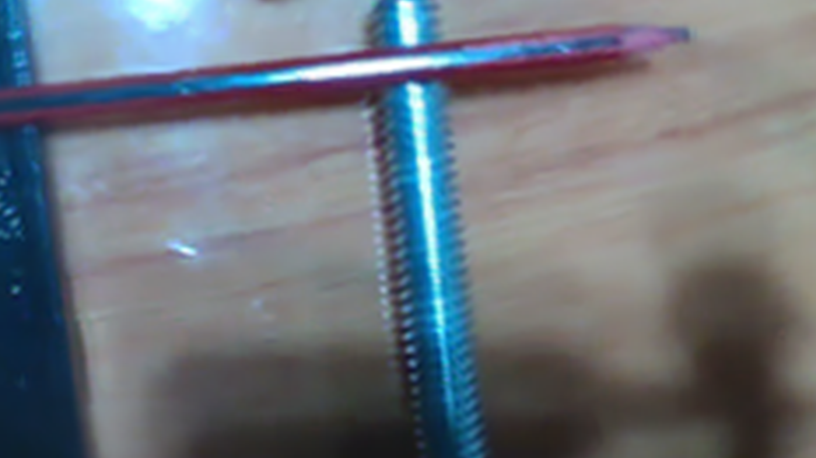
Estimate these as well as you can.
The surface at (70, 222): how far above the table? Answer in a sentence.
Measured up from the table, the surface at (70, 222) is at 0.0 cm.
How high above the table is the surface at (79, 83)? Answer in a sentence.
The surface at (79, 83) is 1.5 cm above the table.
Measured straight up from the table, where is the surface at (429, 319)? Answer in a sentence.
Measured up from the table, the surface at (429, 319) is at 1.9 cm.
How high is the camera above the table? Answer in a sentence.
The lens's height over the table is 35.7 cm.
